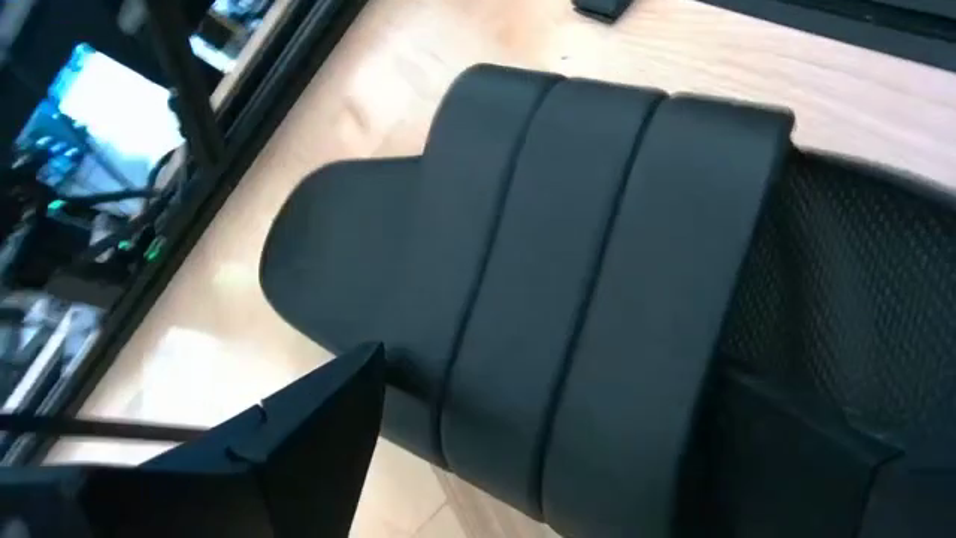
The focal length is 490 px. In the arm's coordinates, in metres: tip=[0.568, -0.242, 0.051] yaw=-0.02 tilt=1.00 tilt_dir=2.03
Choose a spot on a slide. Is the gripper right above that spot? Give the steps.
Slide: pixel (599, 269)
Spot straight below the gripper: (526, 359)
Gap right in the picture ≈ 0.027 m
Gap up in the picture ≈ 0.007 m
Picture right, in the arm's axes = (cos(yaw), sin(yaw)) = (cos(-0.02), sin(-0.02)) = (1.000, -0.020)
Picture up, in the arm's axes = (-sin(yaw), cos(yaw)) = (0.020, 1.000)
Move = gap right × picture right + gap up × picture up = 0.027 × (1.000, -0.020) + 0.007 × (0.020, 1.000) = (0.027, 0.006) m
Goal = tip + move = (0.568, -0.242) + (0.027, 0.006) = (0.595, -0.236) m
Length of the move = √(0.027² + 0.006²) = 0.028 m
Lined up (within 0.02 m)? 0.028 ≥ 0.02, so no
